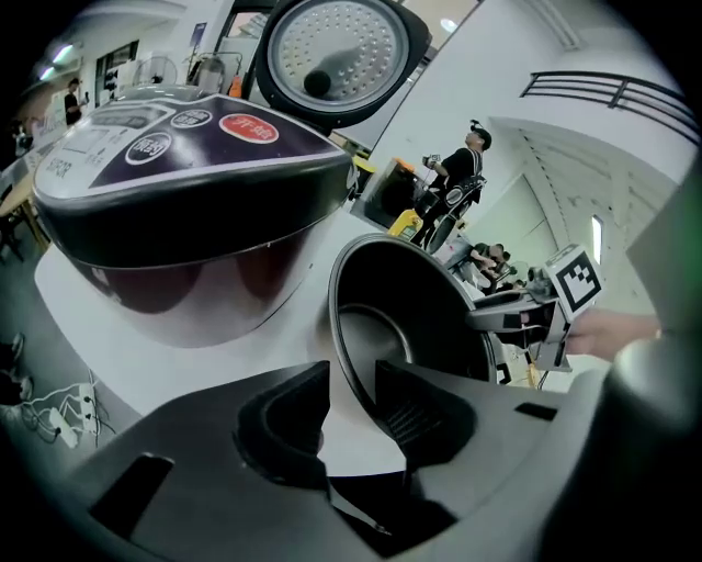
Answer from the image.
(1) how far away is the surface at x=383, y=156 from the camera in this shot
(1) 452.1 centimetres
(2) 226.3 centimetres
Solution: 2
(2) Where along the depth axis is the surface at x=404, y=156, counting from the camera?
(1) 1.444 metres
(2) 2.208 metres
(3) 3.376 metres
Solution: 2
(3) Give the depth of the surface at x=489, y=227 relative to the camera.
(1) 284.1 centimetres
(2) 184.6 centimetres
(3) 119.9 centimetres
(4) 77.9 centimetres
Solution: 1
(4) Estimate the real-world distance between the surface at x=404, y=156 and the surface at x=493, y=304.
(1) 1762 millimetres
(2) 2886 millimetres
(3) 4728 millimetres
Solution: 2
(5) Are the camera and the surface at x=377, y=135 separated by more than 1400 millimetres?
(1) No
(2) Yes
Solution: 2
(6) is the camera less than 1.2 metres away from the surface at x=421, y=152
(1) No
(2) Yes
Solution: 1
